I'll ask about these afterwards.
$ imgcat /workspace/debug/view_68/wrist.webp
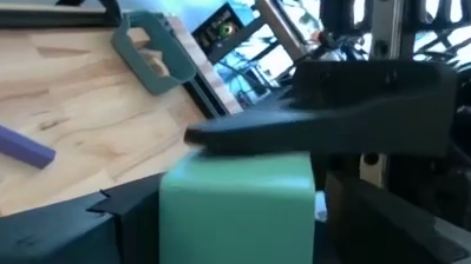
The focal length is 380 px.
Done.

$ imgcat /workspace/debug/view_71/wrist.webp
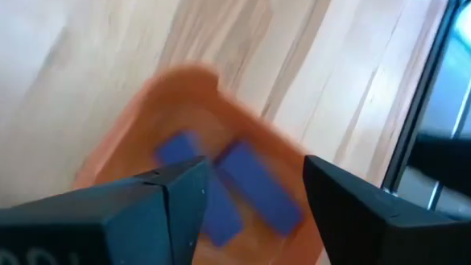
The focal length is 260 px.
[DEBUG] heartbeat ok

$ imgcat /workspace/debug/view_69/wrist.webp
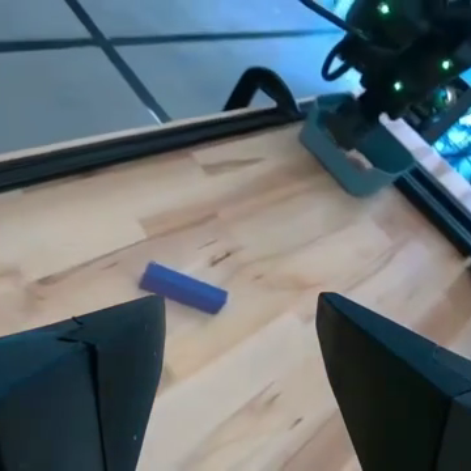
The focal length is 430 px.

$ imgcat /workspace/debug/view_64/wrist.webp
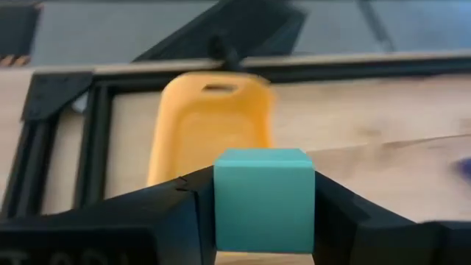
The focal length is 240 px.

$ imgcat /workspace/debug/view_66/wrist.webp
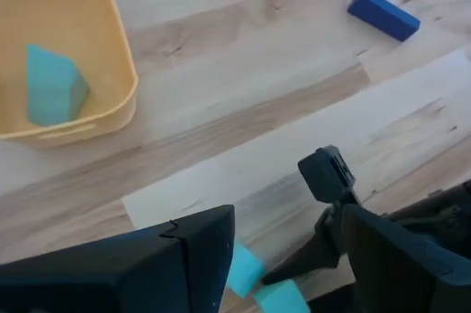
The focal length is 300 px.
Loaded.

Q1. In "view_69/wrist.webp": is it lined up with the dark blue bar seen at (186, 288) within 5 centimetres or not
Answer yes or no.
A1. no

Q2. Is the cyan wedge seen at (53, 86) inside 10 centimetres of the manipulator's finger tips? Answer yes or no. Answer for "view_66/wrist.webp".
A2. no

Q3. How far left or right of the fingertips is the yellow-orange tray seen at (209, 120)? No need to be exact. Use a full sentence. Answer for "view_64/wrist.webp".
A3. The TCP must translate sideways to align with the yellow-orange tray seen at (209, 120), by 4 centimetres left.

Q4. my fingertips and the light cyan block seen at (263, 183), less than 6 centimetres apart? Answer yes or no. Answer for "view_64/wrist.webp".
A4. yes

